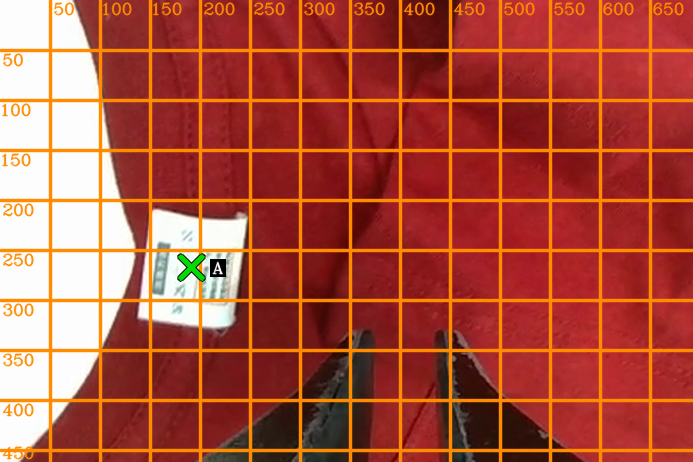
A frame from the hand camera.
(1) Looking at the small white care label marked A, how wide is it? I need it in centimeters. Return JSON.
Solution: {"answer_cm": 2.1}
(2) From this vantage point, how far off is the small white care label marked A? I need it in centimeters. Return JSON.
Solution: {"answer_cm": 15.9}
